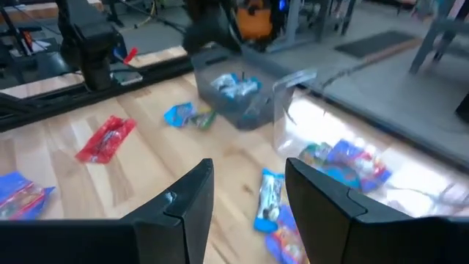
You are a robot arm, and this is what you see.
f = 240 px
the blue-and-white candy at x=269, y=197 grip opening: 29 millimeters
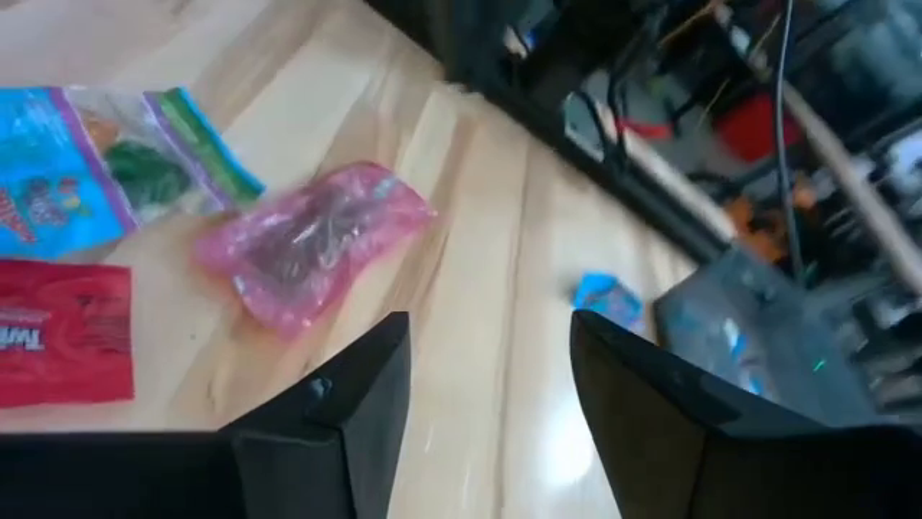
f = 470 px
the pink crinkled wrapped sweet at x=310, y=240 grip opening: 54 millimeters
